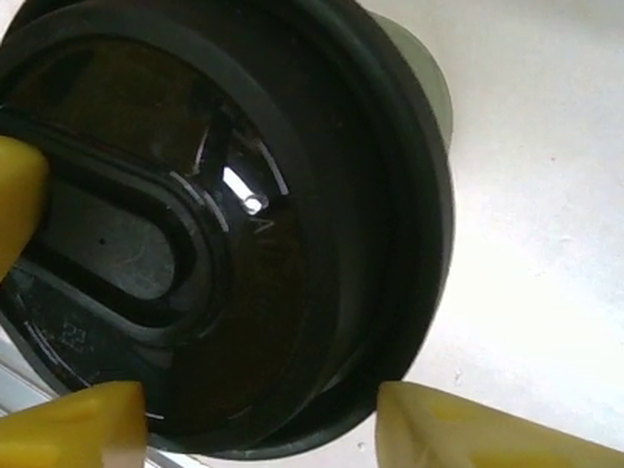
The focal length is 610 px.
Question: Depth reading at pixel (363, 414)? I need it in cm.
Answer: About 9.8 centimeters

Question: how far apart pixel (447, 70) and pixel (363, 414)
I need it in cm.
Answer: About 11.9 centimeters

Question: Between pixel (603, 376) and pixel (419, 416), what's closest to the camera?
Answer: Pixel (419, 416)

Question: How far off is pixel (447, 70) from whoever took this picture? I need it in cm.
Answer: About 18.3 centimeters

